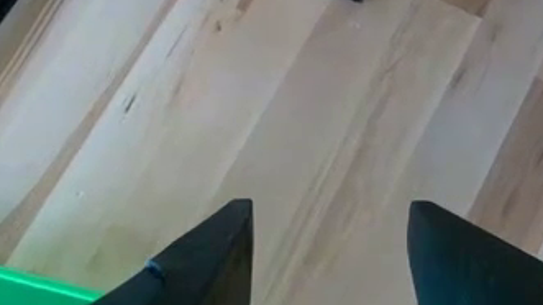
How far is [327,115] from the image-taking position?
12.71 inches

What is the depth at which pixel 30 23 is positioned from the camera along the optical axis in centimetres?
35.2

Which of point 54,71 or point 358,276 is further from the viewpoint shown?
point 54,71

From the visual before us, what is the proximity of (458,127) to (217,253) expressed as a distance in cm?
26.5

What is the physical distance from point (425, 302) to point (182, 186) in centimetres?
24.1

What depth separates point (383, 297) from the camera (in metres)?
0.300

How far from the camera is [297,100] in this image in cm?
32.7

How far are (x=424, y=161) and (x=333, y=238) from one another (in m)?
0.070

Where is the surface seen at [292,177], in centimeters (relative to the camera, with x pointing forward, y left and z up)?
(31.8, -1.3, -1.5)

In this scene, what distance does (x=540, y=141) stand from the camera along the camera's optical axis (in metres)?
0.308

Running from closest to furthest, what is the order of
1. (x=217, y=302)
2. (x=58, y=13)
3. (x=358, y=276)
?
(x=217, y=302) → (x=358, y=276) → (x=58, y=13)

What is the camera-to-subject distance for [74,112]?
33.8 cm

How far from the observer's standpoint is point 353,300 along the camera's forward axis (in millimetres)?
301

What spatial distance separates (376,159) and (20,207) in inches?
8.57

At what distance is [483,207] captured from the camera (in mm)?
304

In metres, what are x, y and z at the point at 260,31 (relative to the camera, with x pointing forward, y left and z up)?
(0.337, 0.007, 0.077)

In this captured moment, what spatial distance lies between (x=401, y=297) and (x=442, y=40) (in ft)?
0.518

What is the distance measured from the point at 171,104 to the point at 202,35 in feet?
0.161

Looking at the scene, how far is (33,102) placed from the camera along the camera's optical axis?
341mm

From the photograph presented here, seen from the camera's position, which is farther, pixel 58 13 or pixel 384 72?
pixel 58 13

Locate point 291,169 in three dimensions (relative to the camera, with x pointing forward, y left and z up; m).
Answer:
(0.319, -0.012, -0.010)

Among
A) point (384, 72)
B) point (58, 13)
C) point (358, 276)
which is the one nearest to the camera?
point (358, 276)

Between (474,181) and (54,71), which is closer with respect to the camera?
(474,181)
